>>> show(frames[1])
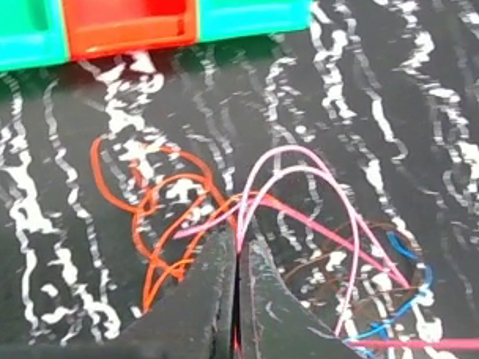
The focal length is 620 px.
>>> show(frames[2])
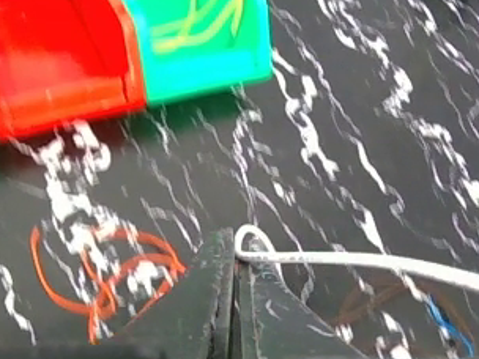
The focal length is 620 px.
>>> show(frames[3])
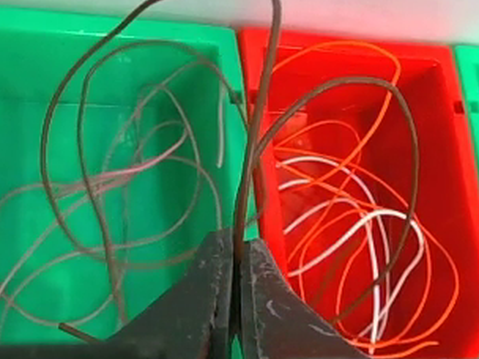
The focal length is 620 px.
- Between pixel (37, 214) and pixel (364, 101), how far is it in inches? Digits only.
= 7
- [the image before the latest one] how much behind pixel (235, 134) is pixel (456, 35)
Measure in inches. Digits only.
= 6
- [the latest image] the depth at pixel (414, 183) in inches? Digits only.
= 13
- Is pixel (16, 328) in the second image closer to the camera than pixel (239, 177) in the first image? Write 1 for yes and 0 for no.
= 1
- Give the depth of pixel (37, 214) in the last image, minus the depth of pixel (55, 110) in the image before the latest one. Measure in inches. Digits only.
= -7
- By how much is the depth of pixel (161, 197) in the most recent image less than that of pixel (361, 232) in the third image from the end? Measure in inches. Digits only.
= 10
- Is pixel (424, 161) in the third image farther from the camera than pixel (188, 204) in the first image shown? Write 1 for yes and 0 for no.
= 0
